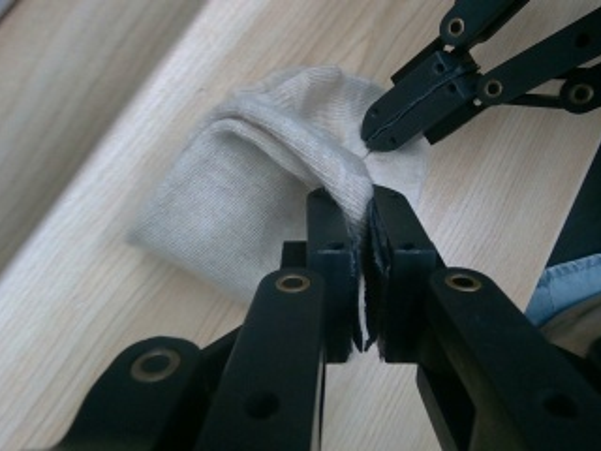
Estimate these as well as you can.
the sock near (273, 188) vs point (207, 31) closest: The sock near (273, 188).
estimated 3D distance, the sock near (273, 188) to point (29, 151): 3.2 in.
point (583, 248) / point (87, 138) distance: 11.6 in.
estimated depth of point (447, 83): 4.7 in.
spatial distance point (299, 194) to point (243, 109): 1.2 in.
